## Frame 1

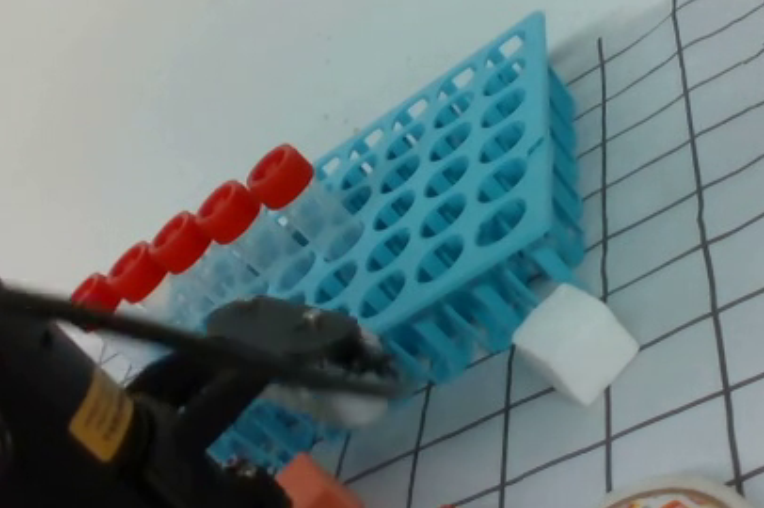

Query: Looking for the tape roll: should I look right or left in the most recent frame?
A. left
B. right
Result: B
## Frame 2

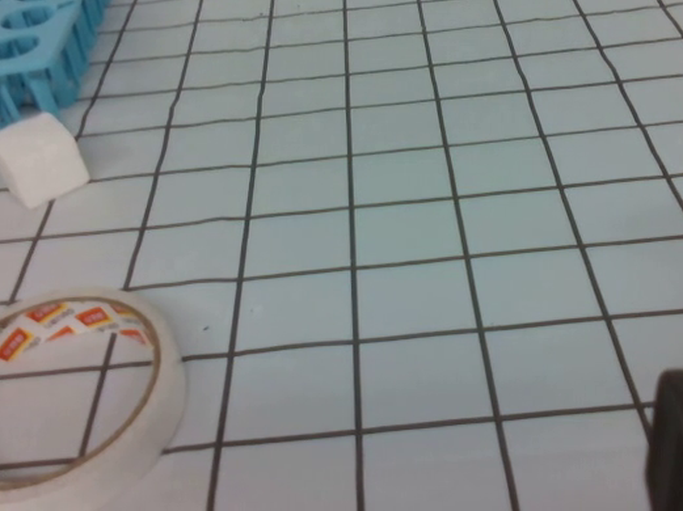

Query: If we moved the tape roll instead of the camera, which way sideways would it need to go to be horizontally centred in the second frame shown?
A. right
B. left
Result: A
